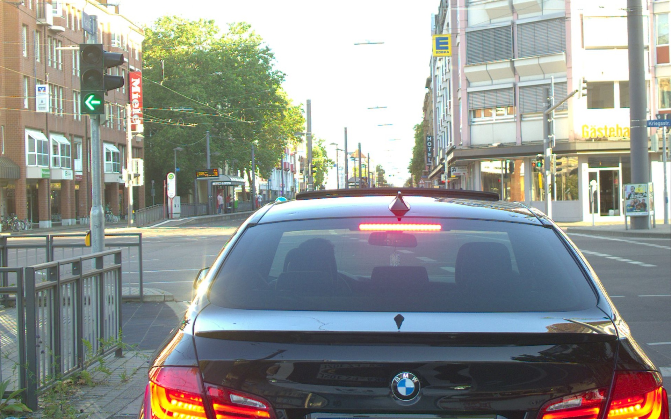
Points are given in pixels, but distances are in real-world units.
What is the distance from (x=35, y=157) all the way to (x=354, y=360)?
74.7m

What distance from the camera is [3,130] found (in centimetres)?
7050

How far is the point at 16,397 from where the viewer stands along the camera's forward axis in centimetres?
786

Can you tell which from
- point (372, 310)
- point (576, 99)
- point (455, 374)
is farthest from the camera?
point (576, 99)

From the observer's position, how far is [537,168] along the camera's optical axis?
58944 mm

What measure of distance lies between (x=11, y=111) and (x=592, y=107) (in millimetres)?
36442

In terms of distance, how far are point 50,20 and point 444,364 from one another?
78985mm

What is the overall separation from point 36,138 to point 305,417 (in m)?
75.3

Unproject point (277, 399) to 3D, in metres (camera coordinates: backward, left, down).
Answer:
(-3.39, 0.16, 0.55)

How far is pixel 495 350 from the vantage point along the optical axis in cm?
336

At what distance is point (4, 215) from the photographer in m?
70.6

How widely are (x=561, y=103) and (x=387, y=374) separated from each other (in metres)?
51.5

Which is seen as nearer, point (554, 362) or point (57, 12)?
point (554, 362)

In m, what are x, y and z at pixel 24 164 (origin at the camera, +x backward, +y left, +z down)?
(-74.21, 19.15, -2.52)

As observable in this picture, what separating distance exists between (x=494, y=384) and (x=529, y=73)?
56.2 meters

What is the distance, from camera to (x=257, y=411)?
339cm

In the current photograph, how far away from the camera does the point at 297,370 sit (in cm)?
339

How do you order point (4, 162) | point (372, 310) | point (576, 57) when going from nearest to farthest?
point (372, 310), point (576, 57), point (4, 162)

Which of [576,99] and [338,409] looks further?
[576,99]

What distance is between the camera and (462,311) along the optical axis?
165 inches

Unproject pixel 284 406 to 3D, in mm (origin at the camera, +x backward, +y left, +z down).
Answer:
(-3358, 137, 562)

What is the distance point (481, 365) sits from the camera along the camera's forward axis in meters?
3.39
